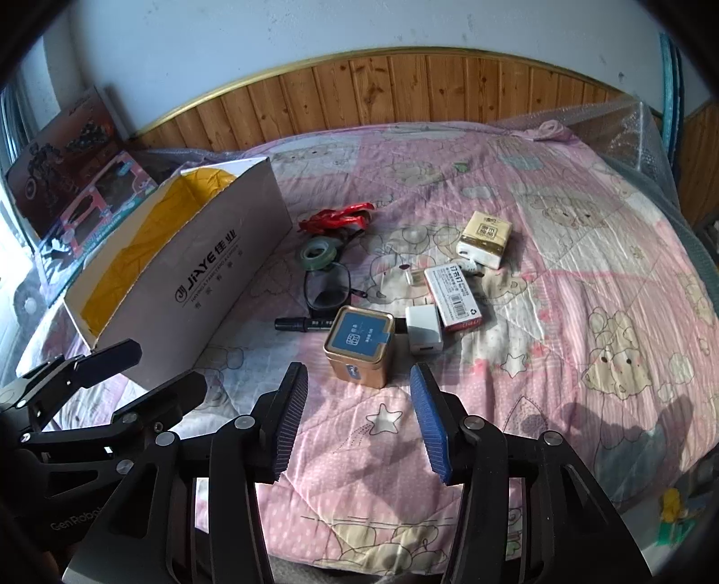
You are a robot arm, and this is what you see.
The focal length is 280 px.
(1) depth check: pixel (384, 395) vs pixel (293, 260), which is farther
Solution: Pixel (293, 260).
(2) How far apart are pixel (238, 229) and pixel (526, 249) in real space, point to point?
Solution: About 14.1 inches.
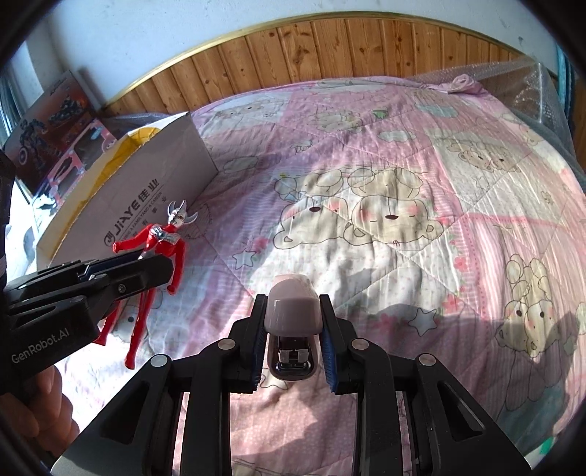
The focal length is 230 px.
(3) depth check: pixel (260, 89) vs pixel (240, 286), which is farther
Solution: Pixel (260, 89).
(4) How far apart are pixel (260, 89) and pixel (308, 92) in real space, point to point?
Solution: About 6.1 inches.
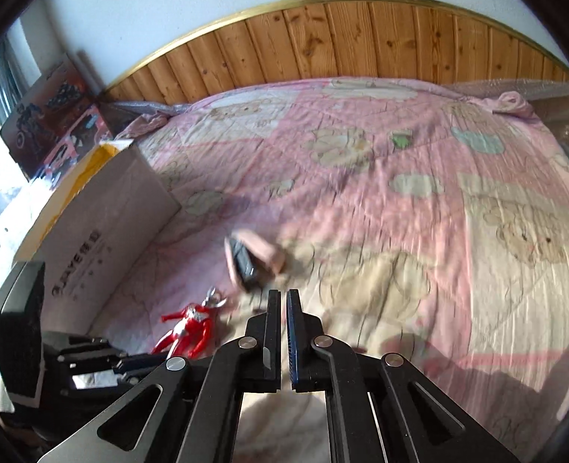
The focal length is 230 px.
(5) depth check: pixel (388, 160) vs pixel (442, 192), which is farther
Solution: Pixel (388, 160).
(6) How far apart are pixel (388, 160) and pixel (456, 154) in real space, point to point?
Solution: About 4.5 inches.
